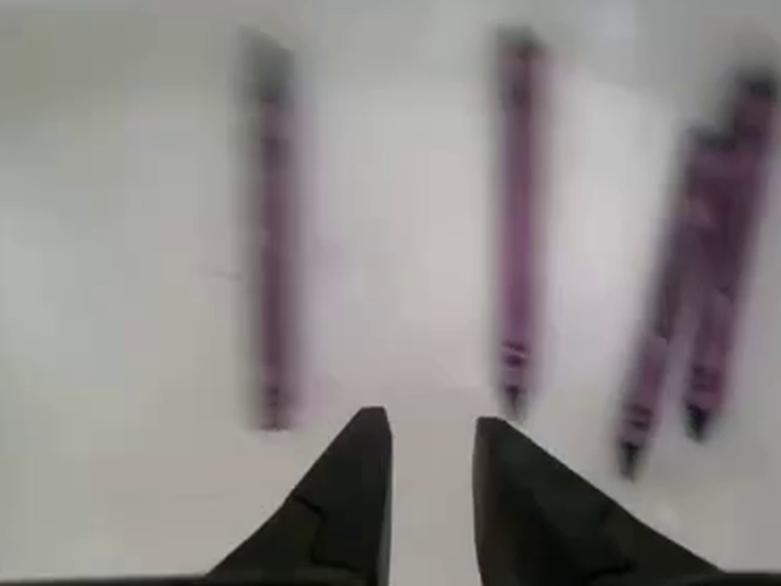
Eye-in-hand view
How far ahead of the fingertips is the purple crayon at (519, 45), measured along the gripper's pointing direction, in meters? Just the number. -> 0.053
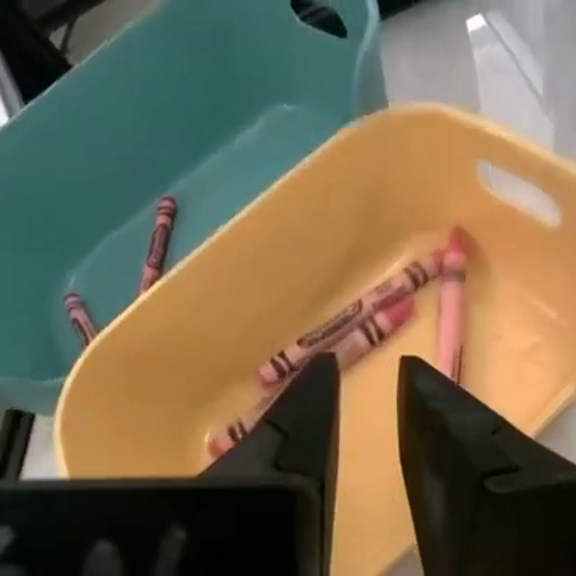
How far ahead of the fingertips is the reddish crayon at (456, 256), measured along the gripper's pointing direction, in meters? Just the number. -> 0.081
